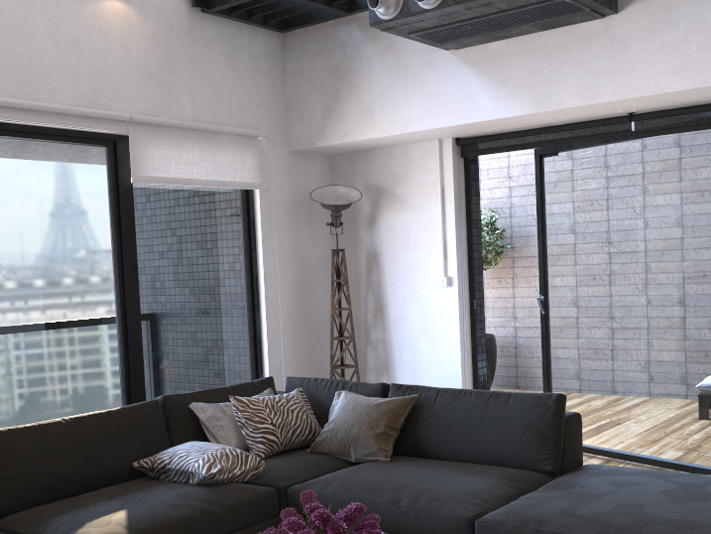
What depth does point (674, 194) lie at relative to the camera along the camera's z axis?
5120mm

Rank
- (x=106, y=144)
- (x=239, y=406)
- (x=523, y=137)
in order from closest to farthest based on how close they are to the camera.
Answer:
(x=239, y=406) < (x=106, y=144) < (x=523, y=137)

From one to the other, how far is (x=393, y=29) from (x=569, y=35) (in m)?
0.90

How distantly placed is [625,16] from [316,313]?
270 cm

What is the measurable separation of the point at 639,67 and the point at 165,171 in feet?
8.39

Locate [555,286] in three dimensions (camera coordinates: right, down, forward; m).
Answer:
(1.36, 0.13, 5.92)

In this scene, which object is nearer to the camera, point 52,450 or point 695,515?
point 695,515

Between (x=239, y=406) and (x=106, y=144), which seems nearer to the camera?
(x=239, y=406)

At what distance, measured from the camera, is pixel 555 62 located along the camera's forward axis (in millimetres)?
4544

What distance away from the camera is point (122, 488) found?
12.6 feet

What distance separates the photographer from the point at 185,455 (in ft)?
12.8

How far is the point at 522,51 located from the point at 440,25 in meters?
0.52

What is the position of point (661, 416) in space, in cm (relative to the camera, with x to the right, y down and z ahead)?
(186, 91, 523)

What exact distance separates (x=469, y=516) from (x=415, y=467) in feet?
2.31

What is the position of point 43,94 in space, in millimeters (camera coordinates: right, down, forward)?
(-1520, -835, 4397)

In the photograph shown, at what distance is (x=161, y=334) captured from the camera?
4988 millimetres

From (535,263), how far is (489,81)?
4.07 metres

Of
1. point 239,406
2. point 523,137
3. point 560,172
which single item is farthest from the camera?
point 560,172

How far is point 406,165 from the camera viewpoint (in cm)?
564

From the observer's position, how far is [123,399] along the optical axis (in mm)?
4771

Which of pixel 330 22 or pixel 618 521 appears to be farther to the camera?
pixel 330 22

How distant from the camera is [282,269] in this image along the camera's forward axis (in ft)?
18.5

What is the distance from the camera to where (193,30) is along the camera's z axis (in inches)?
203
